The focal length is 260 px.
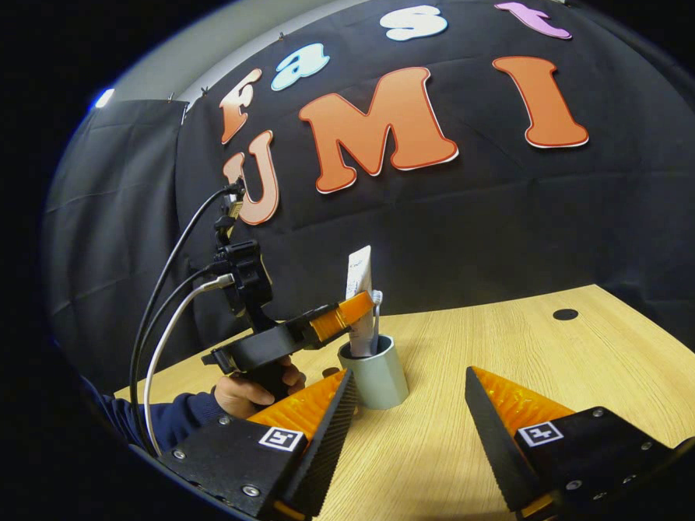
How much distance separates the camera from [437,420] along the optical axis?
8.66 inches

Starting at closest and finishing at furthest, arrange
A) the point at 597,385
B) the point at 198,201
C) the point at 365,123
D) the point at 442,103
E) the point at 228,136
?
the point at 597,385, the point at 442,103, the point at 365,123, the point at 228,136, the point at 198,201

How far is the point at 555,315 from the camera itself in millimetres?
338

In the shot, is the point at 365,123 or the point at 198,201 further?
the point at 198,201

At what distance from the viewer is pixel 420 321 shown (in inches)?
21.53

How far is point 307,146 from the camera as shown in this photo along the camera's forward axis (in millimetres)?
591

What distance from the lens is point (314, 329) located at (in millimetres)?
207

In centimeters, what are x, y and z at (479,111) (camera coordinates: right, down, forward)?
(25.1, -36.1, 37.8)

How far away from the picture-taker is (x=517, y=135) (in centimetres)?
36.0

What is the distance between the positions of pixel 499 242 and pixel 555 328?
0.245 metres

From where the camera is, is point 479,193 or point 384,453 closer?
point 384,453

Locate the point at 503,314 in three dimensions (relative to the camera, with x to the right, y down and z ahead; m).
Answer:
(0.320, 0.130, 0.433)

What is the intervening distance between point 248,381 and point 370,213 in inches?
19.03

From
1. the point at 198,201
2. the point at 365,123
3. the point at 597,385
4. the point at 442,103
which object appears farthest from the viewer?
the point at 198,201

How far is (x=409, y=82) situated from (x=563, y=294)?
66.4 centimetres

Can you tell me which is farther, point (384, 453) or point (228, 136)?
point (228, 136)

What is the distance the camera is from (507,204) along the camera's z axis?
1.395 ft

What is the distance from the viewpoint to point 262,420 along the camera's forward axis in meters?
0.089

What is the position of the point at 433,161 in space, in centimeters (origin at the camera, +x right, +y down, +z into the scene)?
(17.2, -24.1, 46.5)

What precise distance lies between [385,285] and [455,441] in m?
0.476

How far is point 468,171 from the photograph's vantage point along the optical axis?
44.0 centimetres

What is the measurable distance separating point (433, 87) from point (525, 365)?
0.629 meters

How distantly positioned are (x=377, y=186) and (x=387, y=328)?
1.243ft
